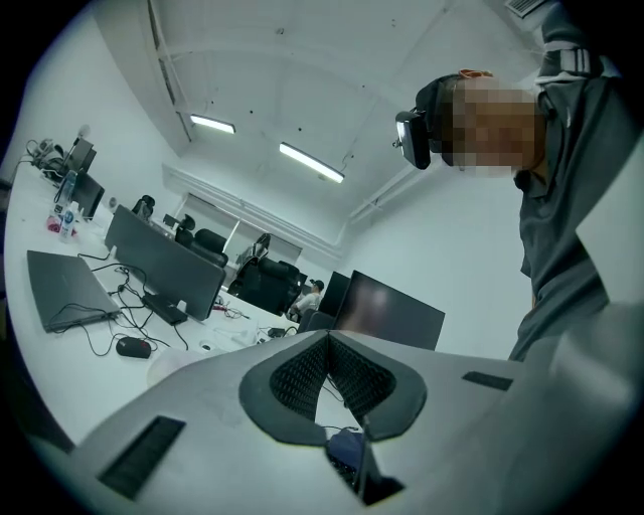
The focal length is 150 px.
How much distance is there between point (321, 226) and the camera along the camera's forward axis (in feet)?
10.82

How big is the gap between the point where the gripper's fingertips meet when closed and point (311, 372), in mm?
38

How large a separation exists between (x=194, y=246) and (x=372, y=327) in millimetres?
1668

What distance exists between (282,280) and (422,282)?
1.47 metres

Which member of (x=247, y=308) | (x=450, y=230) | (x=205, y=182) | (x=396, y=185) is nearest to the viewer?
(x=247, y=308)

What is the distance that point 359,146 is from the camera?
2.07 metres

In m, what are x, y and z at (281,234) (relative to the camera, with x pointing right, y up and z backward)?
(-0.945, 0.485, -3.309)

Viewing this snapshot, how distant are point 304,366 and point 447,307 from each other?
1436 mm

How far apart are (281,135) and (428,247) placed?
9.722 feet

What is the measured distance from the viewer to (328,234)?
3.32 metres

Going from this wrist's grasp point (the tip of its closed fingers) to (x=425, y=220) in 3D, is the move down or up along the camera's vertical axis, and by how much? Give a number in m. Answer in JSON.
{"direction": "up", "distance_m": 0.497}

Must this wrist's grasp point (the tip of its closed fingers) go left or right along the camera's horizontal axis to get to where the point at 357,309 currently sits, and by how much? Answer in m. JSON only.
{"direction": "right", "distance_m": 0.116}

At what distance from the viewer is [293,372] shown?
0.07 m

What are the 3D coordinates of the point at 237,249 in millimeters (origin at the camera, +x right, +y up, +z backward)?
(-1956, 150, -3208)

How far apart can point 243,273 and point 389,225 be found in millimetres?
2228

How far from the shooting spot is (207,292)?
0.50 meters

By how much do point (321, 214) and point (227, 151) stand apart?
2.75m

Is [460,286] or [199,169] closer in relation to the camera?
[460,286]

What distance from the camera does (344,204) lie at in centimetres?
336.8

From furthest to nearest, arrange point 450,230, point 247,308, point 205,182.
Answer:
point 205,182
point 450,230
point 247,308

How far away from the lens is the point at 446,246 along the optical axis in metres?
1.25

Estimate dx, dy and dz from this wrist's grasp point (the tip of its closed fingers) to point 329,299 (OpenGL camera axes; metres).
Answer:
(0.021, -0.153, -0.605)

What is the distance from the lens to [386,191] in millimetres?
2241

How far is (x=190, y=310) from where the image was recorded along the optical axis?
0.47 m

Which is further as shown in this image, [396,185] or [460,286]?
[396,185]

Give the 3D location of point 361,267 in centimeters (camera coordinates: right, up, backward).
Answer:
(66.8, -18.5, -259.9)

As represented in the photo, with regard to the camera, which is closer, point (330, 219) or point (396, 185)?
point (396, 185)
